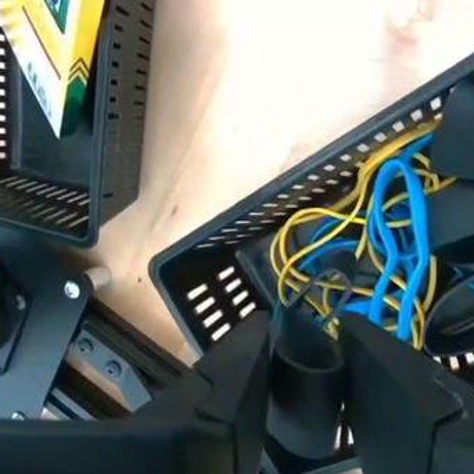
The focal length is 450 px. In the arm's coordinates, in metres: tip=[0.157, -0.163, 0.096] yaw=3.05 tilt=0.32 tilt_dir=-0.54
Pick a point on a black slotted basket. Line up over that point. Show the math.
Black slotted basket: at (227, 300)
Going straight down, the gripper lands at: (301, 332)
Offset right in the image: about -0.052 m
Offset up in the image: about -0.024 m (as if seen from straight overhead; perspective puts the point's pixel above the landing spot)
Image right, in the arm's axes = (cos(yaw), sin(yaw)) = (cos(3.05), sin(3.05)) = (-0.996, 0.091)
Image up, in the arm's axes = (-sin(yaw), cos(yaw)) = (-0.091, -0.996)
Move = offset right * image right + offset up * image up = -0.052 * (-0.996, 0.091) + (-0.024) * (-0.091, -0.996) = (0.054, 0.019) m
Goal = tip + move = (0.157, -0.163) + (0.054, 0.019) = (0.211, -0.144) m
Length of the move = sqrt(0.054^2 + 0.019^2) = 0.057 m
Lined up before the move (within 0.02 m)? 0.057 >= 0.02, so no
